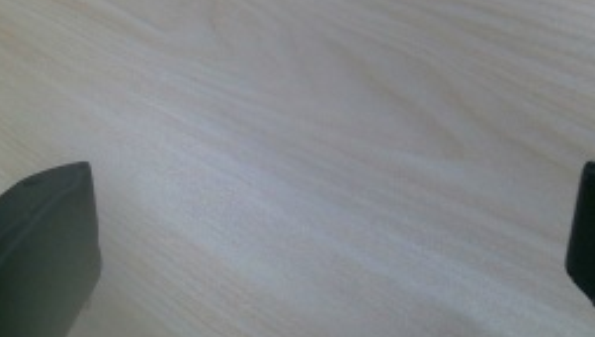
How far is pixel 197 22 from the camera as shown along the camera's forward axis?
8.39 inches

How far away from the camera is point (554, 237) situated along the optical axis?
16.1 centimetres

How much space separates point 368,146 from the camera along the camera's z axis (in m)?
0.18

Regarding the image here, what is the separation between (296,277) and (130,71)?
11.0 cm

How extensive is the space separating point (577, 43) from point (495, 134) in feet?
0.17

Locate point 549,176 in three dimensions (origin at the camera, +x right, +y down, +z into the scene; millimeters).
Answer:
(82, 3, 169)

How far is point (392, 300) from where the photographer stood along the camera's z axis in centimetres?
15.8

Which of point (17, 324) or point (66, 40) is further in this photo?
point (66, 40)

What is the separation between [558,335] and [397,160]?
2.79 inches

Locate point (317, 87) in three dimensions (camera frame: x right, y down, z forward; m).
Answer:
(0.007, -0.031, 0.193)

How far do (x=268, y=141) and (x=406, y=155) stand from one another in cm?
4.9

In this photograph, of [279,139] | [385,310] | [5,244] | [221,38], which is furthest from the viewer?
[221,38]

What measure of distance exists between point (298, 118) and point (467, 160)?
6.1cm

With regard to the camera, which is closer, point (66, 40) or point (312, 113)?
point (312, 113)

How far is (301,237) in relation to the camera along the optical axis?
0.17 m

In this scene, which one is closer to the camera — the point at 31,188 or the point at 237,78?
the point at 31,188

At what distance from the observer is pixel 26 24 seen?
22.4 cm

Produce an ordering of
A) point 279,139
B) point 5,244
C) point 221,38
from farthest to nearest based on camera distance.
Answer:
point 221,38 → point 279,139 → point 5,244

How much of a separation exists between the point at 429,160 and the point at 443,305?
4.8 centimetres

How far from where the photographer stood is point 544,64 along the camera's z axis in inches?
7.31

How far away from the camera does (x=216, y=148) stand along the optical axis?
0.19 metres

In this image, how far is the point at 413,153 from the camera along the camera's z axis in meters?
0.18

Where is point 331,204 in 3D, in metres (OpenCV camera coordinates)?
(0.011, 0.012, 0.173)
